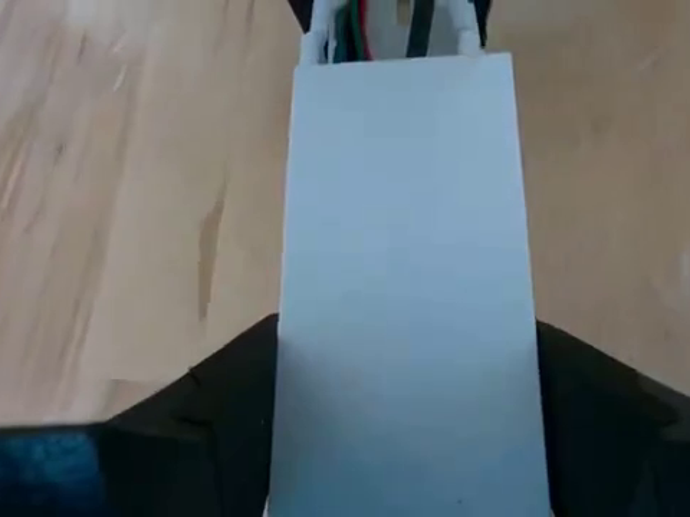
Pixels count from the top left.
Which is further into the scene, pixel (555, 249) or pixel (247, 366)?
pixel (555, 249)
If you measured straight from the flat white cover located at (400, 259) to pixel (117, 148) with a ruler, what would you get? Round it.
13 centimetres
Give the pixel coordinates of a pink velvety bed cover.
not visible
